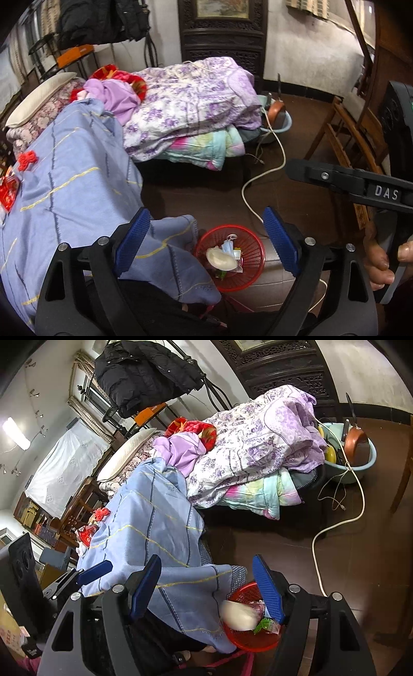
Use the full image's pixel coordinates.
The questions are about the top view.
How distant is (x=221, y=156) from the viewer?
0.519m

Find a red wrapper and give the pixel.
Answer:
(9, 191)

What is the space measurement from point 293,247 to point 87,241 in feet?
0.663

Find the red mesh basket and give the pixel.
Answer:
(256, 276)

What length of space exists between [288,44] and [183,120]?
1.289m

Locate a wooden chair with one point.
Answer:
(343, 134)

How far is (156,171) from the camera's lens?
812 mm

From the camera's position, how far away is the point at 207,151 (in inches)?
20.02

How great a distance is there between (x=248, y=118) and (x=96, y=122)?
0.491 meters

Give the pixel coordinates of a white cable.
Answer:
(284, 158)

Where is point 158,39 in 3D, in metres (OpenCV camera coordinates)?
(-0.420, -1.085, 1.010)

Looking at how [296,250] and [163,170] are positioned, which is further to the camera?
[163,170]

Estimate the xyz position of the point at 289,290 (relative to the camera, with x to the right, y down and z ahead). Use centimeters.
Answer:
(33.6, 51.2, 43.5)

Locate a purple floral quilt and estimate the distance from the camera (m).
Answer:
(193, 103), 0.453 m

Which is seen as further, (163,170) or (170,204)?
(163,170)

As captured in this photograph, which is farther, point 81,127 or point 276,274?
point 276,274

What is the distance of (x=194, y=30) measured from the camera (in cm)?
78.2

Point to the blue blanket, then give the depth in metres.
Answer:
(77, 181), 0.180 metres

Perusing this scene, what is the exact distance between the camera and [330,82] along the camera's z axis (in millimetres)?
1111

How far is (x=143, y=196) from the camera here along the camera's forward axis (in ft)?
2.362

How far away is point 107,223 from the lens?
0.148 meters

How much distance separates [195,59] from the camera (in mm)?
955

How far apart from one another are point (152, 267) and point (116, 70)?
1.022 m
